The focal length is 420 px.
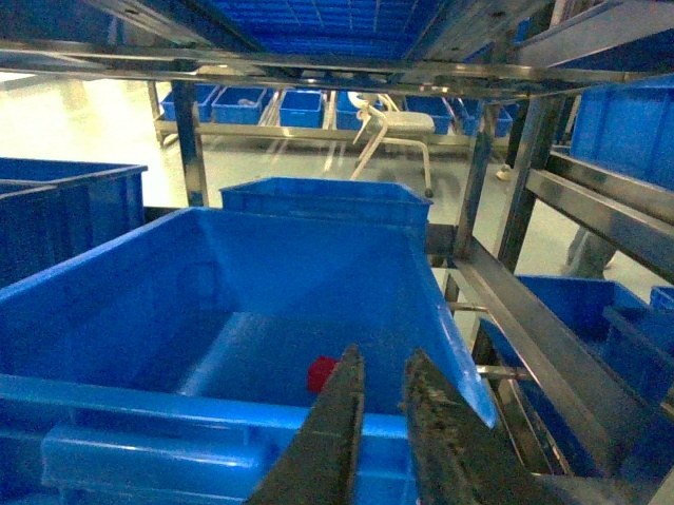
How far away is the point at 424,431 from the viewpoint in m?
0.079

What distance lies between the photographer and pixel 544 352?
59.4 cm

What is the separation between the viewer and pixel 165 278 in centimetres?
53.3

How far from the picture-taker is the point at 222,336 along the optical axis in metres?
0.589

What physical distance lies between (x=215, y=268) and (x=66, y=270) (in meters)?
0.294

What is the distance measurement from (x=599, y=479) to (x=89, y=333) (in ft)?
1.608

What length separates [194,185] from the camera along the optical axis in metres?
1.025

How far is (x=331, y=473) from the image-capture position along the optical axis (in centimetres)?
6.2

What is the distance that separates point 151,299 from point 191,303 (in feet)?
0.401

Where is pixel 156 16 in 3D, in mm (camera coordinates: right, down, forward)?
(-137, -180, 325)

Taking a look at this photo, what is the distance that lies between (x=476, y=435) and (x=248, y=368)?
1.607ft

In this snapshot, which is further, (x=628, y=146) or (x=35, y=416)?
(x=628, y=146)

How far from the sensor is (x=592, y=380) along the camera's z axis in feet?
1.586

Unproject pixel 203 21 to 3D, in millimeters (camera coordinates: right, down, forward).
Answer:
(-123, -213, 392)

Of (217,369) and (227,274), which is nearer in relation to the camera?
(217,369)

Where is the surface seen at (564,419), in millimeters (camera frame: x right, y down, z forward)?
(265, 195, 480)

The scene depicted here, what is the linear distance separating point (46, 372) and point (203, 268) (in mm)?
308

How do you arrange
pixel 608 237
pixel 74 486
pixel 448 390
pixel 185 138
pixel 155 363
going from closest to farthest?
pixel 448 390 < pixel 74 486 < pixel 155 363 < pixel 608 237 < pixel 185 138

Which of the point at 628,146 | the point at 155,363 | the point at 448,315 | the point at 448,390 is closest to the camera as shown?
the point at 448,390

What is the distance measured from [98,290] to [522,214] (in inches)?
34.73

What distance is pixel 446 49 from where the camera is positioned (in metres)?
0.381

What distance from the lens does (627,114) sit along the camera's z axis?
79.4 cm

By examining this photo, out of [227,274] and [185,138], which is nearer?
[227,274]
